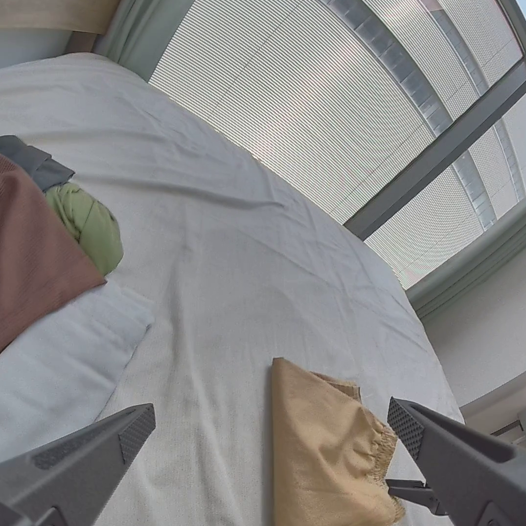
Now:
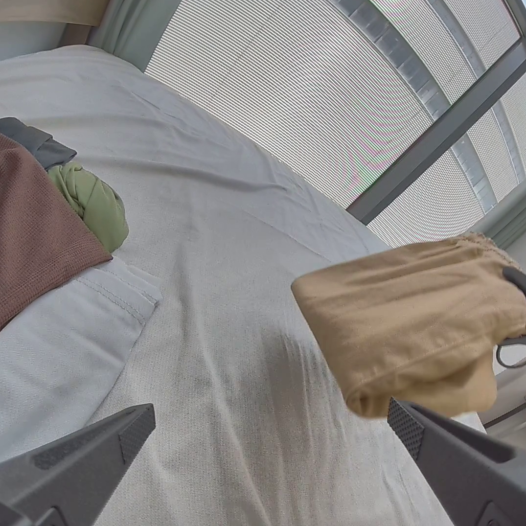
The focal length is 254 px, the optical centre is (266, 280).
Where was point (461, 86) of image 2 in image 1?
[463, 102]
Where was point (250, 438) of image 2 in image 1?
[234, 458]
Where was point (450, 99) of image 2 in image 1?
[452, 114]
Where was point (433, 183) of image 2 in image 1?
[431, 201]
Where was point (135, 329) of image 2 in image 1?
[126, 352]
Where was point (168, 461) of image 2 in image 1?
[155, 478]
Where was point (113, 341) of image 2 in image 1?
[105, 364]
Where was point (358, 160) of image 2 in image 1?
[357, 176]
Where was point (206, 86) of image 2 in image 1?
[209, 99]
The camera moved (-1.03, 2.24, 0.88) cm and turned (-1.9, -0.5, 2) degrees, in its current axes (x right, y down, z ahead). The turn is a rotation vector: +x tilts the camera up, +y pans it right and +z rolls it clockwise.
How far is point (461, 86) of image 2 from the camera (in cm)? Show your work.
Match in image 1: (463, 102)
Lens distortion: too large to triangulate
Depth by eye ≈ 94.7 cm
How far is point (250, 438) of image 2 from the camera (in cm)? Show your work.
Match in image 1: (234, 458)
Lens distortion: too large to triangulate
Depth by eye ≈ 24.2 cm
